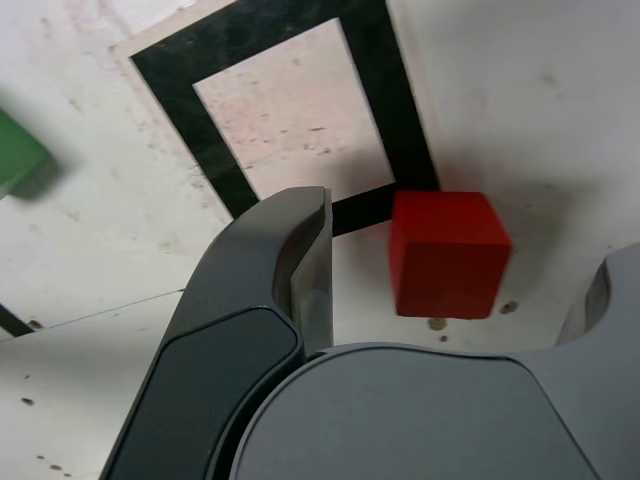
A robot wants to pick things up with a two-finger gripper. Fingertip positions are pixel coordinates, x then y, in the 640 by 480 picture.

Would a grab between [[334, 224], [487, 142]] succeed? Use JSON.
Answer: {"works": false, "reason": "slips"}

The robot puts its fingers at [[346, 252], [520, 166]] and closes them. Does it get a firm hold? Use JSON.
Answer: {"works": true}

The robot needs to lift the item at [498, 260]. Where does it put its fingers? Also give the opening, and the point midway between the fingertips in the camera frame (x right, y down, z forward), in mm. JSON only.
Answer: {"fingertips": [[361, 276], [533, 212]], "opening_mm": 79, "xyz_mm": [56, 3, 174]}

